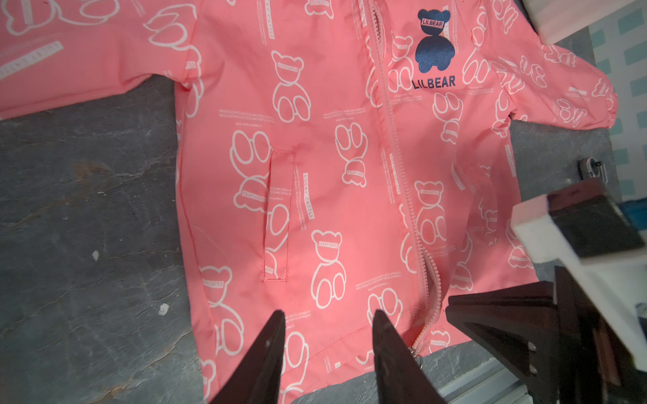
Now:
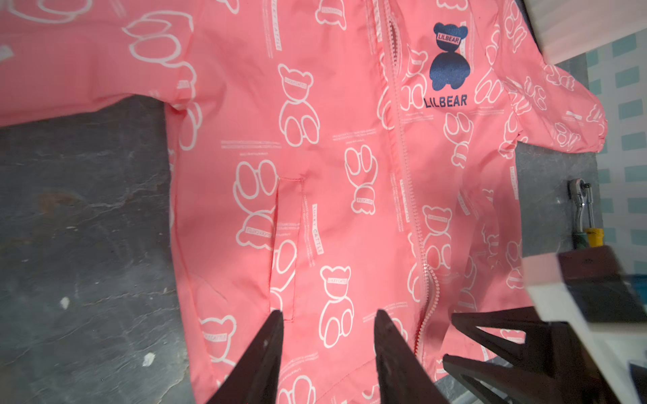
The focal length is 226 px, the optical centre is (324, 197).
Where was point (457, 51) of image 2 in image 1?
[441, 34]
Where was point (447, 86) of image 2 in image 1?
[434, 68]
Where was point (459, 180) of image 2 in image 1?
[451, 157]
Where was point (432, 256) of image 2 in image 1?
[426, 229]
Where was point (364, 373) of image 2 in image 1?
[358, 338]
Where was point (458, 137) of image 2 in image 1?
[447, 115]
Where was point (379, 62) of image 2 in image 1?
[365, 45]
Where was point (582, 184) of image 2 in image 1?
[593, 162]
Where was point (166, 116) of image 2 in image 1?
[176, 97]
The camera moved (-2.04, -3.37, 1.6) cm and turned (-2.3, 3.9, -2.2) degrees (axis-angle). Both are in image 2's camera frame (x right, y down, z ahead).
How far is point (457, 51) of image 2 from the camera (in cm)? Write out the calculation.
Match in image 1: (441, 34)
Lens distortion: small, but non-square pixels can throw off triangulation
Depth by eye: about 25.2 cm
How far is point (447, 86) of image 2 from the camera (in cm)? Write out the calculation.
Match in image 1: (434, 68)
Lens distortion: small, but non-square pixels can throw off triangulation
Depth by eye: about 25.6 cm
